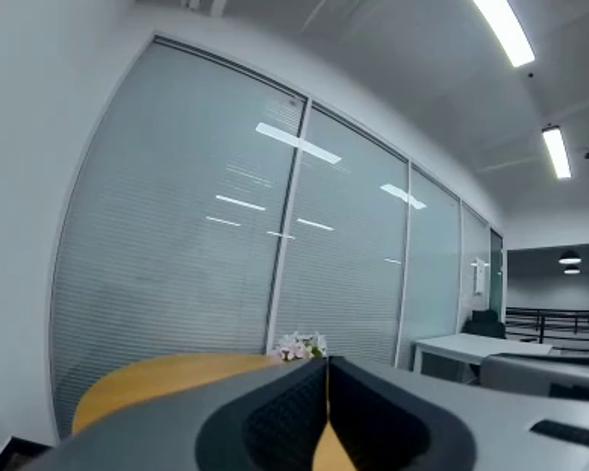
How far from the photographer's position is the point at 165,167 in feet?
3.032

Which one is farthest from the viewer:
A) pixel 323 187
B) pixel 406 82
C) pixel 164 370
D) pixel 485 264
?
pixel 485 264

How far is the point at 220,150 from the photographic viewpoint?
3.412 feet

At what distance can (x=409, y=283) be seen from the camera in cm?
153.4

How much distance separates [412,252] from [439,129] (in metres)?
1.478

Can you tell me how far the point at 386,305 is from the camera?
4.645 feet

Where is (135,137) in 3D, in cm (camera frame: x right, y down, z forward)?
(-68.5, -42.5, 86.8)

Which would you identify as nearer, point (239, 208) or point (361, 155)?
point (239, 208)

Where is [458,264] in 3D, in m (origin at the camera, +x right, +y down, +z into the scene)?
(1.637, 0.272, 1.943)

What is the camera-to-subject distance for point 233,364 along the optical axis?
0.806 m

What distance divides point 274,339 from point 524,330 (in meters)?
4.181

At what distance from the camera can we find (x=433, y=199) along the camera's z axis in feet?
5.965

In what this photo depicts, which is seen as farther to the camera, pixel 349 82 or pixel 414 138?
pixel 414 138

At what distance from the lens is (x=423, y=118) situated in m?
1.876

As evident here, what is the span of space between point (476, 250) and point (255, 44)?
2895mm

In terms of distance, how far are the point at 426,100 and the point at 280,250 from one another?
211.9 cm

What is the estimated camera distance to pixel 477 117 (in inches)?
73.87

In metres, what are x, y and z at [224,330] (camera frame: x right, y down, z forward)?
(-0.320, 0.422, 0.968)

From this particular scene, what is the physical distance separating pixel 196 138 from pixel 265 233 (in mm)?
549

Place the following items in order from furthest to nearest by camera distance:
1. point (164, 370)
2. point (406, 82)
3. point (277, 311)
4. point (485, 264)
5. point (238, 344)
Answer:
point (485, 264) > point (406, 82) > point (277, 311) > point (238, 344) > point (164, 370)

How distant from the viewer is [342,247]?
130.0cm

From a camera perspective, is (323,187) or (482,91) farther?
(482,91)

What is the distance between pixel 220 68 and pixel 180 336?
130.4 centimetres
